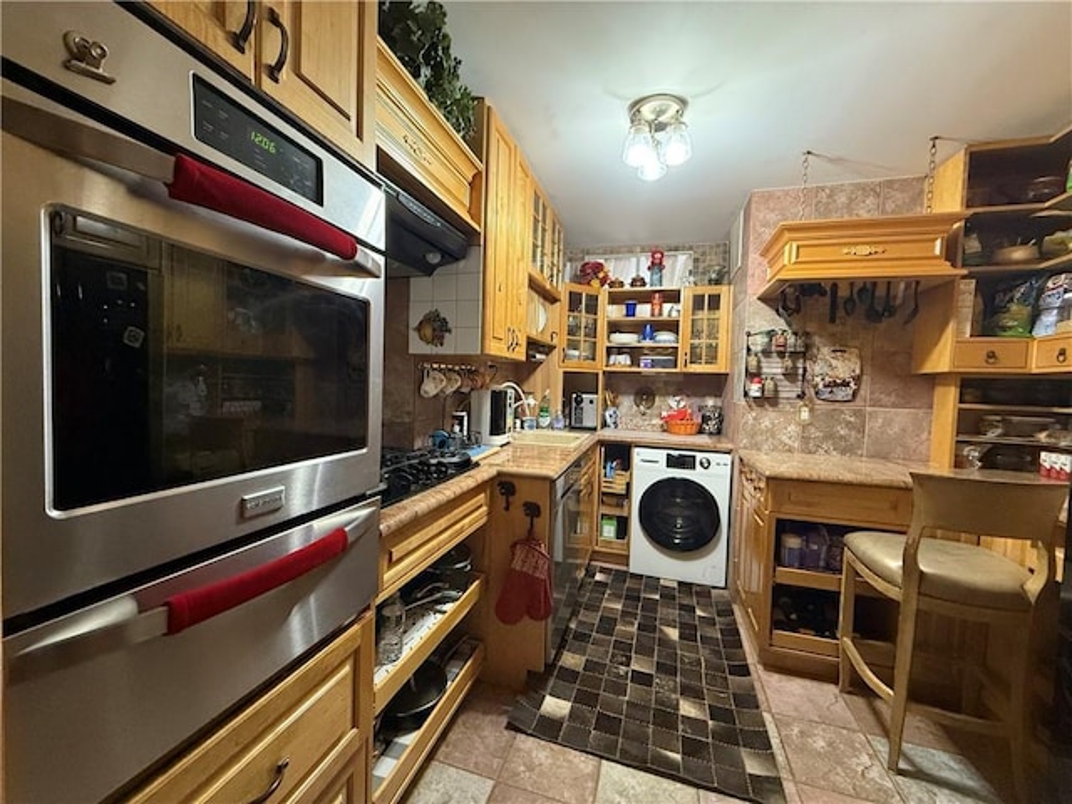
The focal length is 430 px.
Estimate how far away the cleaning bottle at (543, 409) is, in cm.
319.5
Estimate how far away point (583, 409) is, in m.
3.348
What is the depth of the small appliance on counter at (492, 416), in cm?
228.9
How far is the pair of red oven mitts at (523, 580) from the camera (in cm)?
168.2
